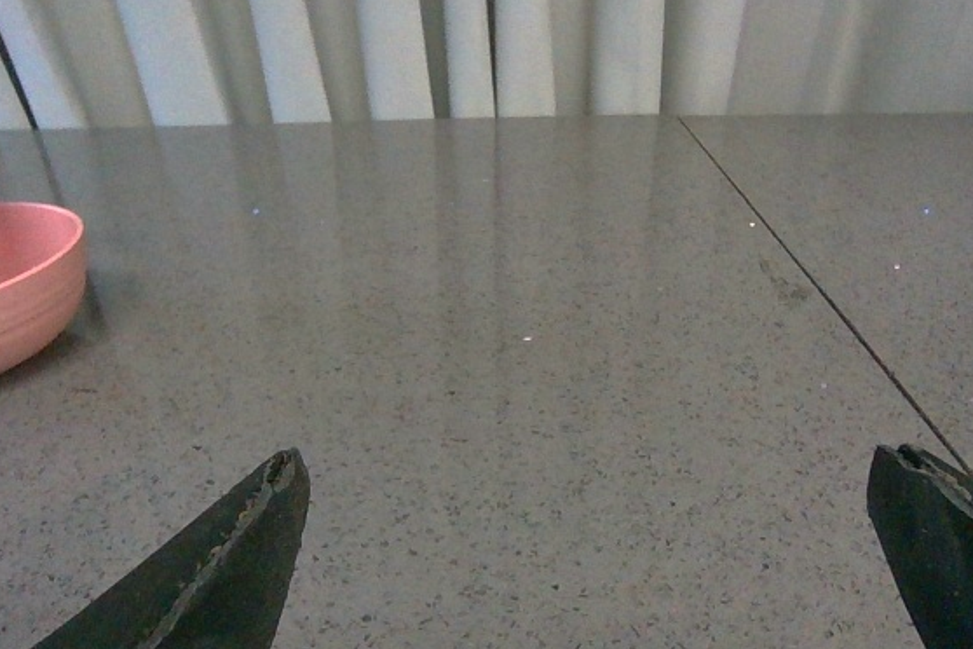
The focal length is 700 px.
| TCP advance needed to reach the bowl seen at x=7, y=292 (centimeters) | 17.9 |
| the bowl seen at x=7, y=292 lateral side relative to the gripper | left |
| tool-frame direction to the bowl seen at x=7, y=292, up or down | down |
